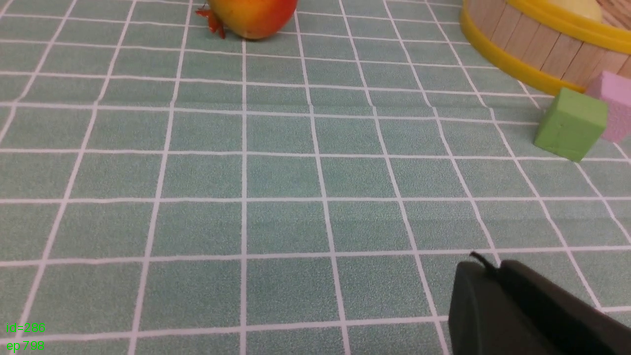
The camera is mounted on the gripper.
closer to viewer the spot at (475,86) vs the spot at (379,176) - The spot at (379,176)
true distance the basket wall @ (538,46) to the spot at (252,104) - 9.3 in
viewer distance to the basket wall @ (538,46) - 14.3 in
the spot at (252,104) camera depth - 12.3 in
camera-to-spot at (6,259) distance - 8.4 in
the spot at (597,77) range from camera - 13.5 in
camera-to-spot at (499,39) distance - 15.2 in
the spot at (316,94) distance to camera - 13.2 in
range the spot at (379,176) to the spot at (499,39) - 7.7 in
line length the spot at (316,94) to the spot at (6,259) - 8.6 in
